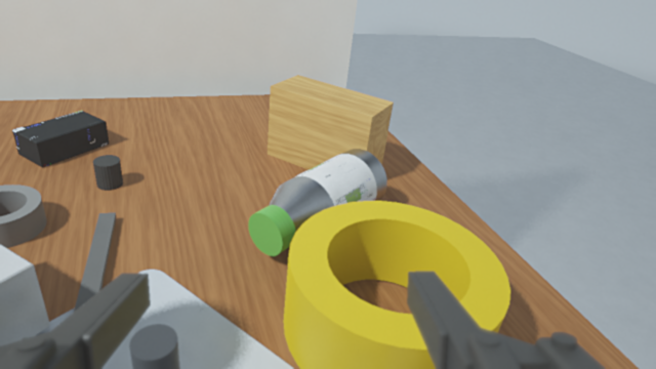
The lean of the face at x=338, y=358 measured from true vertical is 0 deg.
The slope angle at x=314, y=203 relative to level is 45 deg.
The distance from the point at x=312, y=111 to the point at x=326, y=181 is 10.2 cm.
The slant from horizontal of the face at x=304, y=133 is 90 deg.
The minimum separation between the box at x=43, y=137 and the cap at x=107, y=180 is 4.9 cm.
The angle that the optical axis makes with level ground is 30 deg.
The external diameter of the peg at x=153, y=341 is 1.4 cm.
